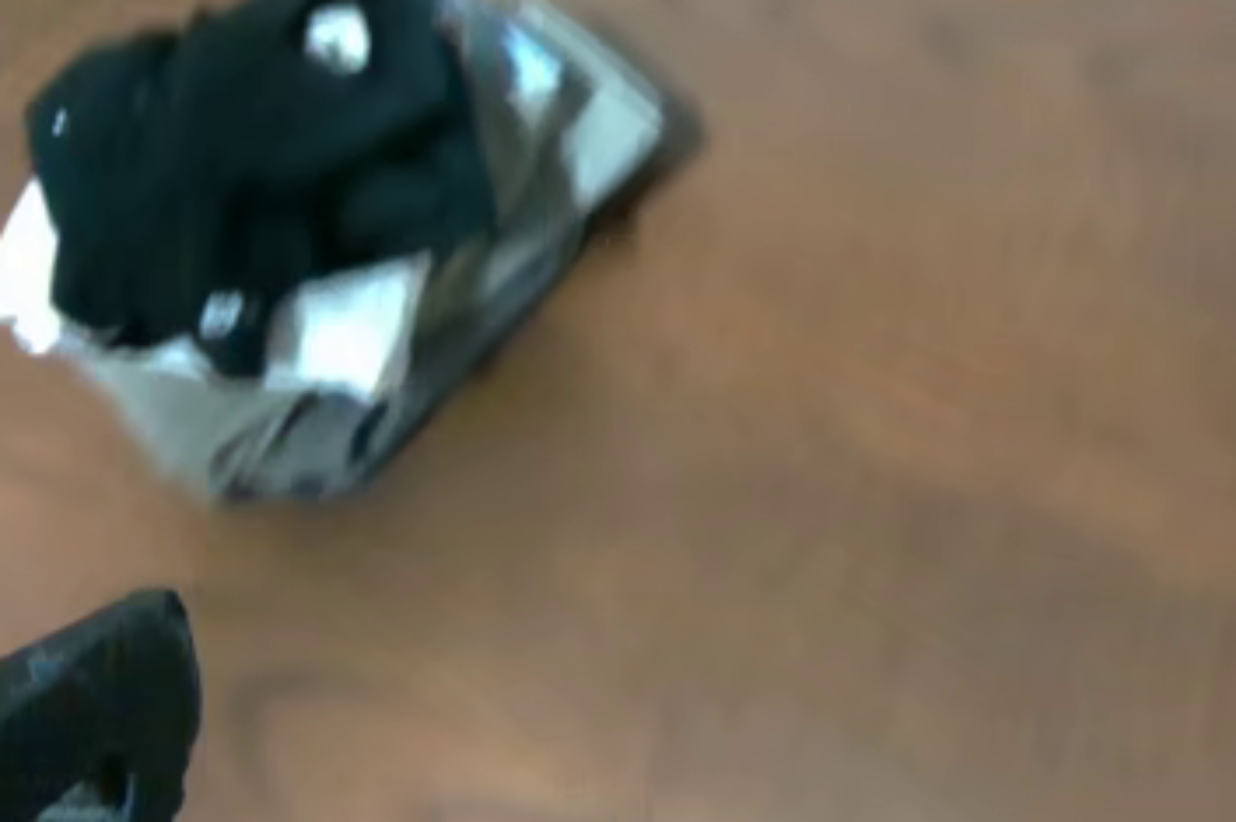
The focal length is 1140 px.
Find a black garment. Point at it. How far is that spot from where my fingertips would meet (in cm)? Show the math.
Where the fingertips would meet: pixel (753, 695), depth: about 9.5 cm
Black garment: pixel (250, 173), depth: about 49.4 cm
Forward = object depth - fingertip depth = 49.4 - 9.5 = 39.9 cm
Right of the fingertips: about -22.0 cm
Down from the fingertips: about -8.1 cm
Distance = sqrt(forward^2 + right^2 + down^2) = sqrt(39.9^2 + (-22.0)^2 + (-8.1)^2) = 46.3 cm
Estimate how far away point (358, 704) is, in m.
0.488
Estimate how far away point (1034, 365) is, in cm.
50.0
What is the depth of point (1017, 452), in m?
0.477
